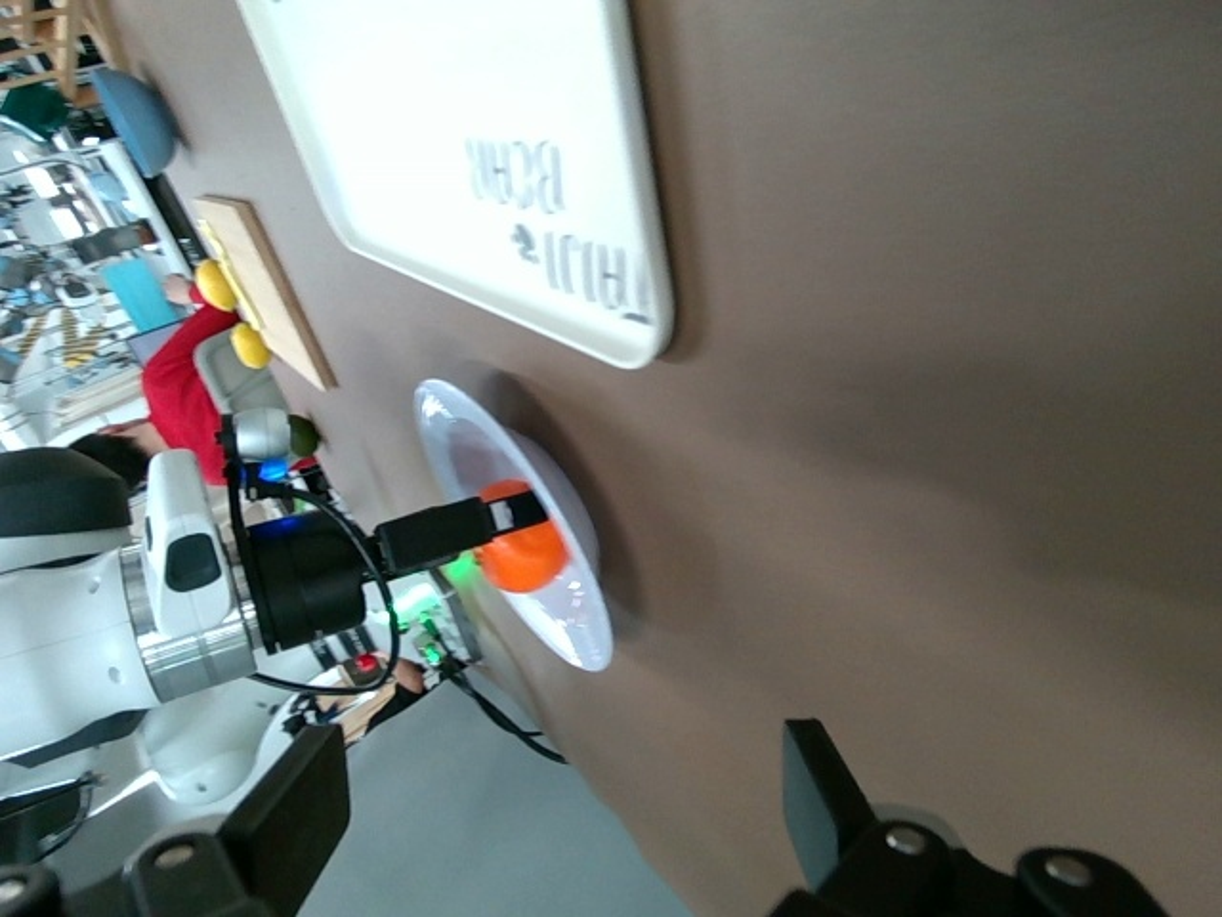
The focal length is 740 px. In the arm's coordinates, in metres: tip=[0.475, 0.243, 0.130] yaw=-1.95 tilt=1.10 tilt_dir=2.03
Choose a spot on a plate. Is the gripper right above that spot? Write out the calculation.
Plate: pixel (472, 453)
Where the gripper would land: (927, 460)
Error right in the picture ≈ -0.278 m
Error up in the picture ≈ -0.217 m
Picture right, in the arm's axes = (cos(yaw), sin(yaw)) = (cos(-1.95), sin(-1.95)) = (-0.370, -0.929)
Picture up, in the arm's axes = (-sin(yaw), cos(yaw)) = (0.929, -0.370)
Move = error right × picture right + error up × picture up = -0.278 × (-0.370, -0.929) + (-0.217) × (0.929, -0.370) = (-0.099, 0.339) m
New position = tip + move = (0.475, 0.243) + (-0.099, 0.339) = (0.376, 0.582) m
Distance to move = √((-0.099)² + 0.339²) = 0.353 m
Lined up (within 0.02 m)? 0.353 ≥ 0.02, so no
